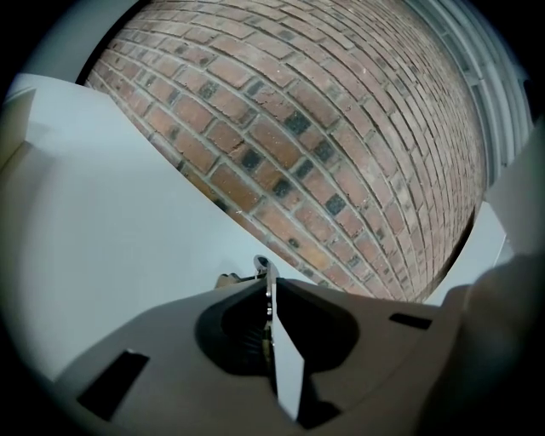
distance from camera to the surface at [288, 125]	216 millimeters
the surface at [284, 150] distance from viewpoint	231 millimeters
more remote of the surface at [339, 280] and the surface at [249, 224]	The surface at [339, 280]
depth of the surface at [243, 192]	253 millimeters
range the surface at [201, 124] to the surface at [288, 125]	174 millimeters
